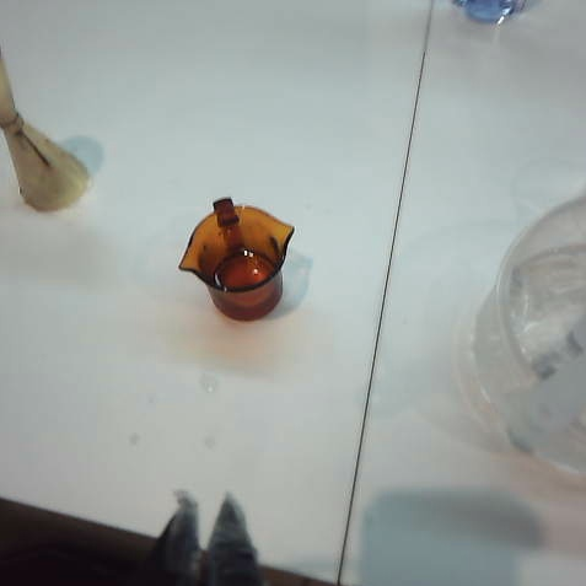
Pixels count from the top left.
left or right for the jigger

Left

Tell me how far the end effector's fingertips are from the small amber measuring cup. I need it in cm.

29.4 centimetres

How much more forward travel do the fingers need to be level with the jigger, in cm?

30.4 centimetres

